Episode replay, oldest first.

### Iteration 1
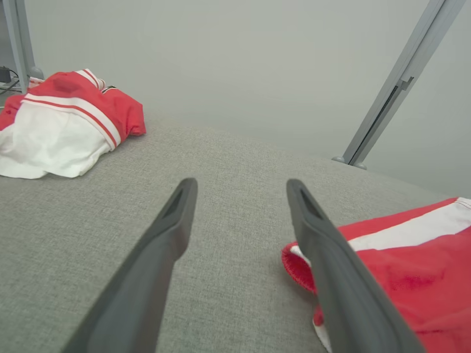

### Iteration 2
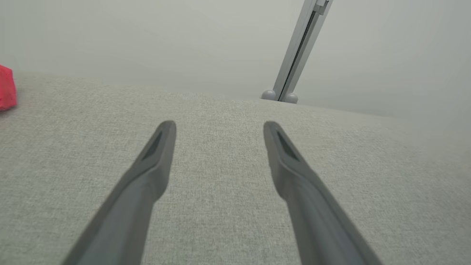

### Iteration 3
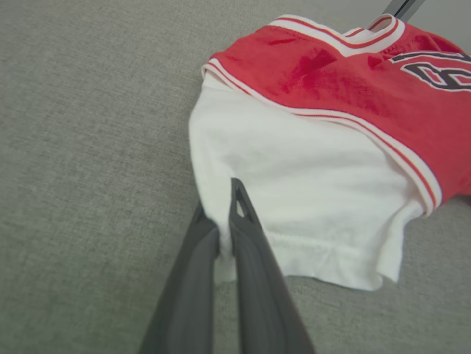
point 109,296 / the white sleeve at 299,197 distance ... 9 cm
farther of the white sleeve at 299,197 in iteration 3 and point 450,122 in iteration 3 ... point 450,122 in iteration 3
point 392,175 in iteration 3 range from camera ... 13 cm
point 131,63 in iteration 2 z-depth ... 59 cm
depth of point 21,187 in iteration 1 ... 22 cm
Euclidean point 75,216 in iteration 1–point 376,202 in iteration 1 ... 34 cm
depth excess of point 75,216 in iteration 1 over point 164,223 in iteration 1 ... 13 cm
